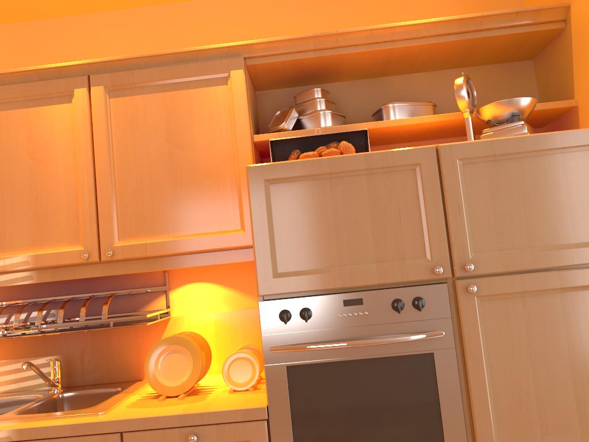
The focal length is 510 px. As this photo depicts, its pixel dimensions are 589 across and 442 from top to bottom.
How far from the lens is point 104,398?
2.01 meters

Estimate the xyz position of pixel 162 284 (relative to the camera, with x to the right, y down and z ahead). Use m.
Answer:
(-0.57, 0.27, 2.19)

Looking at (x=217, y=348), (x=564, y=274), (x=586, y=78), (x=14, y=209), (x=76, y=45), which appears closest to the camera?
(x=564, y=274)

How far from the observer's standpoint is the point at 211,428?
1.53 m

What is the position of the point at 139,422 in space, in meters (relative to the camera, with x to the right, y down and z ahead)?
(-0.47, 0.61, 1.55)

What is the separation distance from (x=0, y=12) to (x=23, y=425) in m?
1.74

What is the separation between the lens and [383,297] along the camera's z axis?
1.55 m

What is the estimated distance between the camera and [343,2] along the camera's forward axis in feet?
7.41

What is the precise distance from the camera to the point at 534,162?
5.13ft

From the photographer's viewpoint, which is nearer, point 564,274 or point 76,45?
point 564,274

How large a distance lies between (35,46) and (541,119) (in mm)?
2211

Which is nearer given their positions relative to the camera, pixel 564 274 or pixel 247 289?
pixel 564 274

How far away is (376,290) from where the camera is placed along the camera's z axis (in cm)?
155

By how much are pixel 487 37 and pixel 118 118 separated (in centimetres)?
142

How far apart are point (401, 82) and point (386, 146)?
0.29 metres

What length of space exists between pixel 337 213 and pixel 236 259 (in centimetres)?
48

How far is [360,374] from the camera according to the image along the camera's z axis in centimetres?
153

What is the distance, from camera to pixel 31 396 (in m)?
2.02

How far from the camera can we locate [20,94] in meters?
1.95

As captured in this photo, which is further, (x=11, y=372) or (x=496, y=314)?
(x=11, y=372)

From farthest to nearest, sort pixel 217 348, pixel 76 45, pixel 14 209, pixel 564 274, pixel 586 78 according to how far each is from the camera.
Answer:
pixel 76 45 > pixel 217 348 > pixel 14 209 > pixel 586 78 > pixel 564 274

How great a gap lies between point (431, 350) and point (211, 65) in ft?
4.17

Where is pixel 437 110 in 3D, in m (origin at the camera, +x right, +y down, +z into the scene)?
(0.61, -0.48, 2.19)
